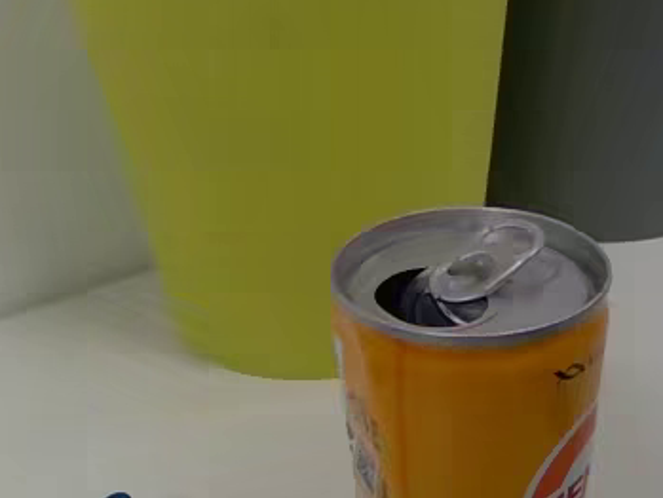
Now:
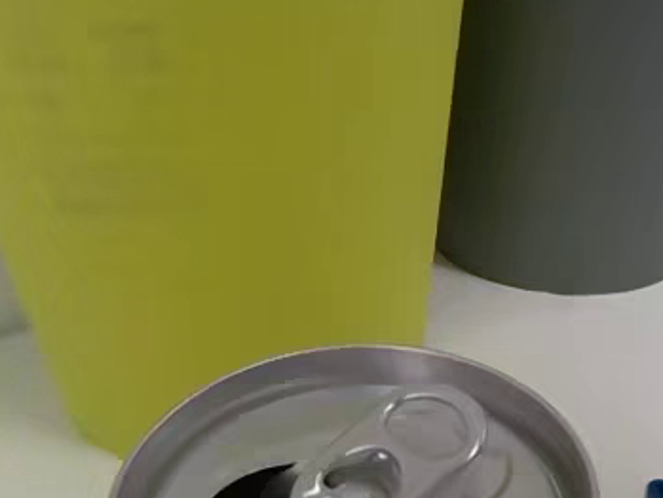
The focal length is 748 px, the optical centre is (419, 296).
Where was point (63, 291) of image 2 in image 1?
[195, 226]
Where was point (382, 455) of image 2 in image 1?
[482, 259]
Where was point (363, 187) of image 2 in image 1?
[433, 138]
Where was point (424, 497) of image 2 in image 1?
[509, 275]
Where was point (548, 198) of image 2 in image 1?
[583, 156]
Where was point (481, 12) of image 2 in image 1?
out of view
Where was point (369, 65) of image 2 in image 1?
[439, 39]
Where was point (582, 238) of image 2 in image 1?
[613, 191]
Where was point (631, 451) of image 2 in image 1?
[654, 361]
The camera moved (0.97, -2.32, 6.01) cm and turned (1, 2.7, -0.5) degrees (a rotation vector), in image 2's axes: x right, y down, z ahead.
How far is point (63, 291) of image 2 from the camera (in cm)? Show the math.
Same point in image 1: (195, 226)
Lens distortion: small
With the camera's turn undone = (195, 226) rotated by (-1, -2.7, 0.5) degrees = (157, 236)
Shift in x = 157 - 63 = 94 px
Pixels from centre = 157 - 419 = -262 px
Depth = (focal length * move right - pixels from centre * move ahead) / shift = (748 * 0.97 - (-262) * 6.01) / 94 = (725.56 - (-1574.62)) / 94 = 2300.18 / 94 = 24.5 cm
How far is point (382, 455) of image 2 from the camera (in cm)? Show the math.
Same point in image 1: (482, 259)
Lens distortion: small
With the camera's turn undone = (482, 259) rotated by (-1, -2.7, 0.5) degrees = (447, 273)
Shift in y = 273 - 455 = -182 px
Pixels from centre = 273 - 296 = -23 px
Depth = (focal length * move down - pixels from centre * move ahead) / shift = (748 * (-2.32) - (-23) * 6.01) / (-182) = (-1735.36 - (-138.23)) / (-182) = -1597.13 / (-182) = 8.8 cm
